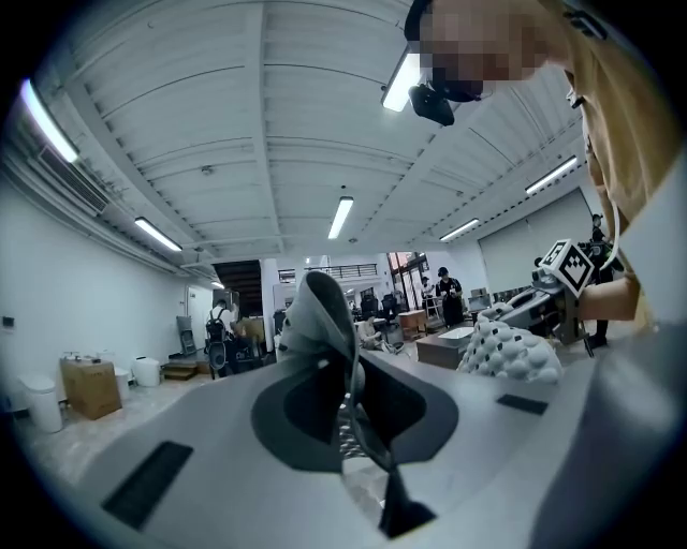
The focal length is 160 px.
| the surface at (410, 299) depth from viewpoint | 543.4 centimeters |
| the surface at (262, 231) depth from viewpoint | 290.9 centimeters |
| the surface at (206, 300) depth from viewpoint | 441.0 centimeters |
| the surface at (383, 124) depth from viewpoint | 128.0 centimeters |
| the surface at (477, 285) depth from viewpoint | 431.6 centimeters |
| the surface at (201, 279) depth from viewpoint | 424.5 centimeters |
